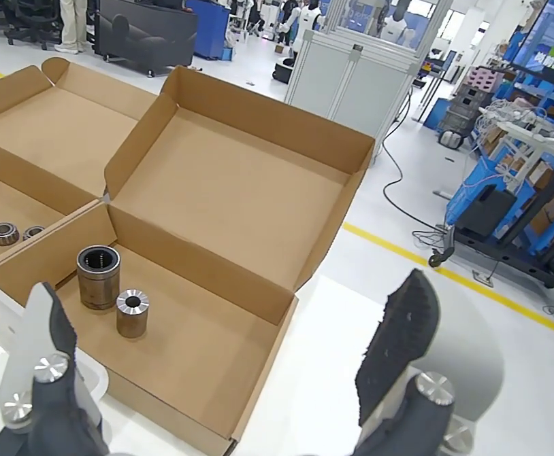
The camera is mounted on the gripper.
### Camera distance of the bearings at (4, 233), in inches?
16.4 in.

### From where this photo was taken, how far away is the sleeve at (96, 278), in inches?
14.1 in.

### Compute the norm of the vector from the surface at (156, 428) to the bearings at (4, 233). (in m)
0.356 m.

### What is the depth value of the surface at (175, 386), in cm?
34.7 cm.

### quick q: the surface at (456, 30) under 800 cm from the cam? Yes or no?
Yes.

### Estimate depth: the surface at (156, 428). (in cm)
30.8 cm.

